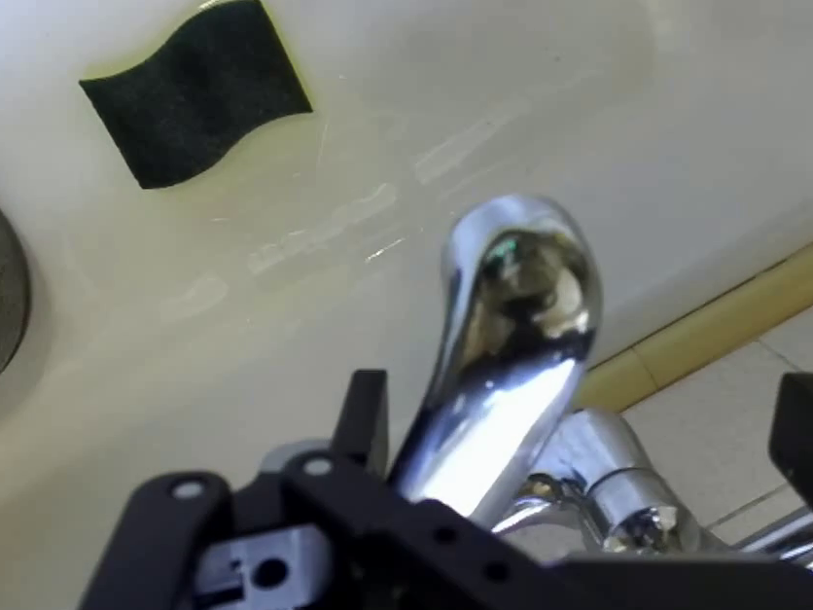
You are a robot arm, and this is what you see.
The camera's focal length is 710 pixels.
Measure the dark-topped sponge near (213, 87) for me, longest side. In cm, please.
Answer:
Estimated 11 centimeters.
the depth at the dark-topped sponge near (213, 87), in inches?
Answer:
Roughly 17 inches.
